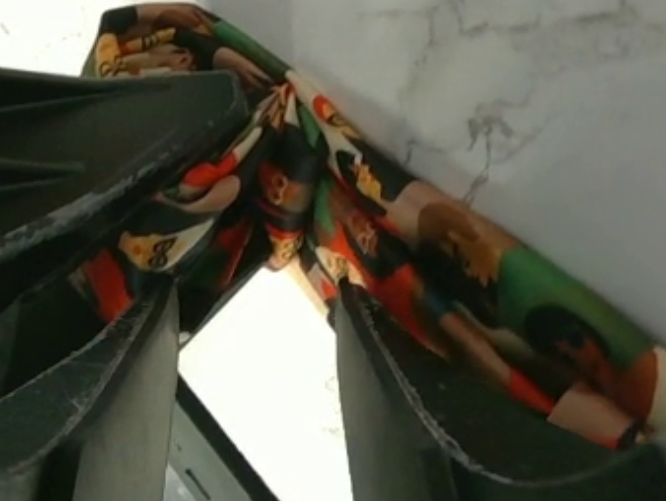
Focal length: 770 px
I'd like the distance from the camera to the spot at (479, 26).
104 mm
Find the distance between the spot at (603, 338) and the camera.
110 mm
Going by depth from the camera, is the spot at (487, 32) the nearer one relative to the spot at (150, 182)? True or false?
true
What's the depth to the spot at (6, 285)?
117 mm
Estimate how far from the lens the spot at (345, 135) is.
140 mm
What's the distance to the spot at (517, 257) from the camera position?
119 mm
